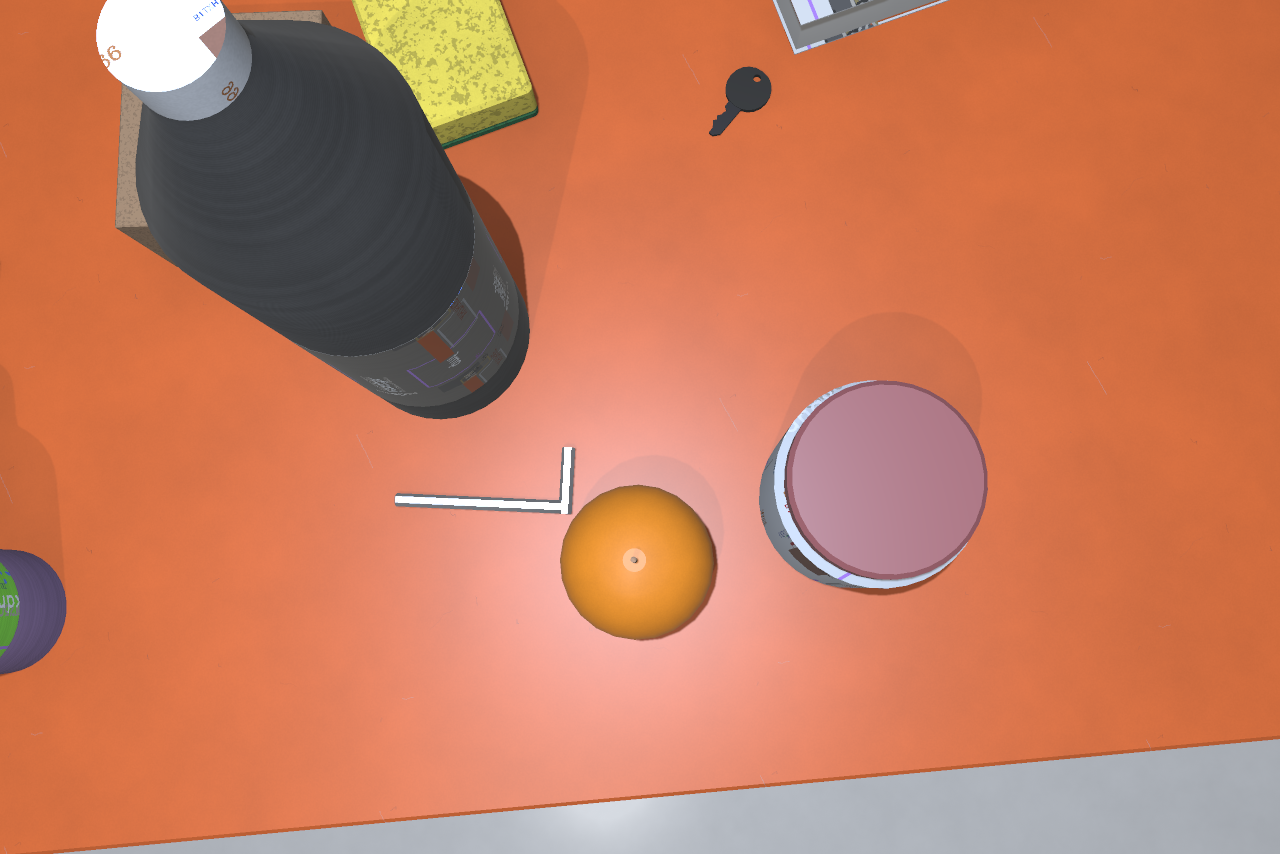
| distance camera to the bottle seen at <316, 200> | 305 millimeters |
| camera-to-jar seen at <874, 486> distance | 436 millimeters |
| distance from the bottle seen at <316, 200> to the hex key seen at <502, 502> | 261 millimeters |
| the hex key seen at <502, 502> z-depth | 546 millimeters |
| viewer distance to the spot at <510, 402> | 558 millimeters |
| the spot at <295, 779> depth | 536 millimeters |
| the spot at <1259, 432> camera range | 544 millimeters |
